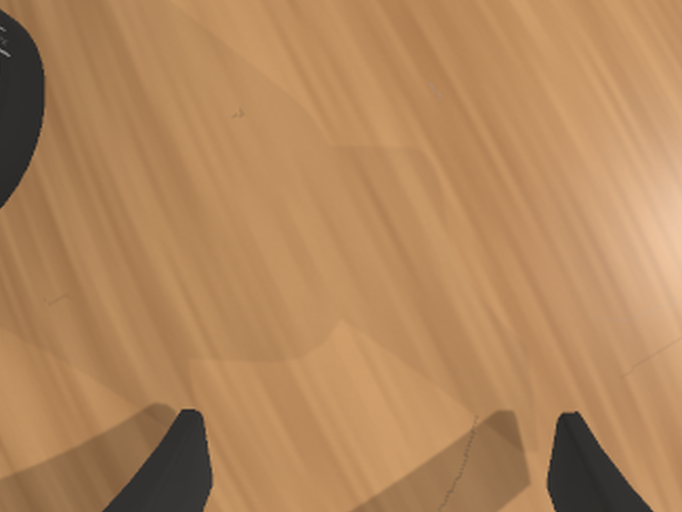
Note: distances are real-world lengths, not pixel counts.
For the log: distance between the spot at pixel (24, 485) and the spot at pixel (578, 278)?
127mm
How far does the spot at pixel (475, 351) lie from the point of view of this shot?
112mm
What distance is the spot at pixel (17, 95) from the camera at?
111mm
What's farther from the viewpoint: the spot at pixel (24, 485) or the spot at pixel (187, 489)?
The spot at pixel (24, 485)
